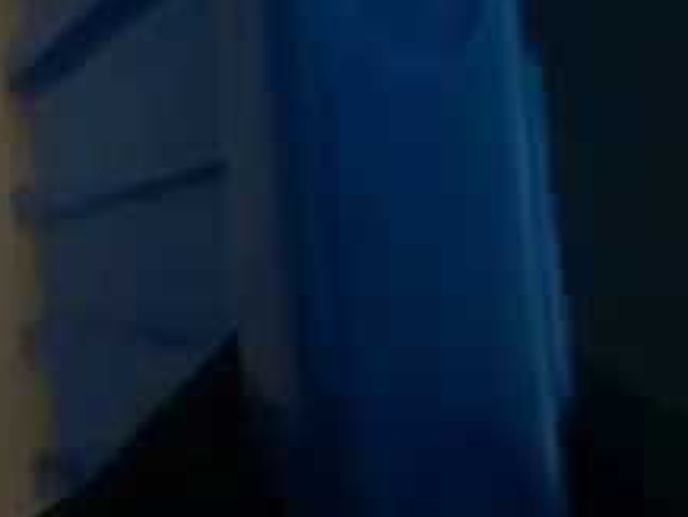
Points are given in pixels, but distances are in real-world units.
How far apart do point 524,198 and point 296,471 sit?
25 mm

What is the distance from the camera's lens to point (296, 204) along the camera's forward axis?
0.233 ft

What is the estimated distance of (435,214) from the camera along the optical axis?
2.85 inches

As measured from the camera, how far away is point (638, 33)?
0.245 meters

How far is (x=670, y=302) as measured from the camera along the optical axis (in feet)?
0.799

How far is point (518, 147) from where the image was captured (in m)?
0.074

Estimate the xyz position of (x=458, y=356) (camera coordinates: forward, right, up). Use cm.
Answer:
(7.2, 0.8, -0.7)

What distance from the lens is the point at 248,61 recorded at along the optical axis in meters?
0.074

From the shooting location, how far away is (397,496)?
0.071 m

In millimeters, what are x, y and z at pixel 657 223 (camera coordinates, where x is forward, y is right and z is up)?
(244, 73, 9)

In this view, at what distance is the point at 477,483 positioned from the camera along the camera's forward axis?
0.239 feet

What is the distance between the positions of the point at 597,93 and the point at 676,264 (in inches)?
1.72

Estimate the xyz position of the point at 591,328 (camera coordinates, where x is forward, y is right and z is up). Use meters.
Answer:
(0.240, 0.056, -0.015)

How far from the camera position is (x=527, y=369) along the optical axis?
0.074 meters

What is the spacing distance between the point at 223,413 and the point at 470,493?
1.9cm
